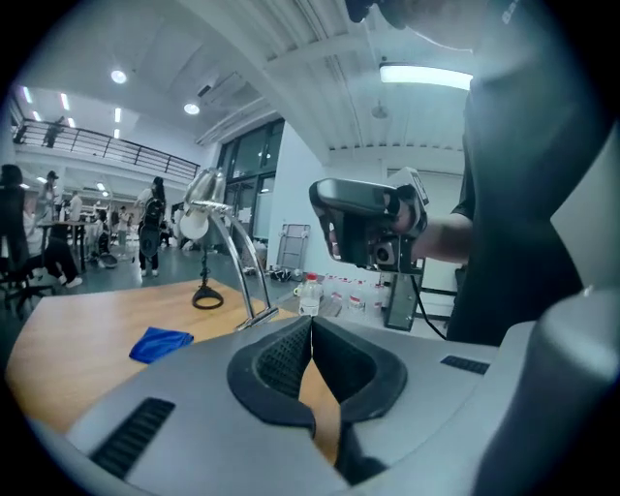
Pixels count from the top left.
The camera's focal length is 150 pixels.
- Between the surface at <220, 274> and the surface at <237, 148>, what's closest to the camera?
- the surface at <220, 274>
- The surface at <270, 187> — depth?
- 3.50 m
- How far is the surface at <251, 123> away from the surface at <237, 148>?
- 0.94 m
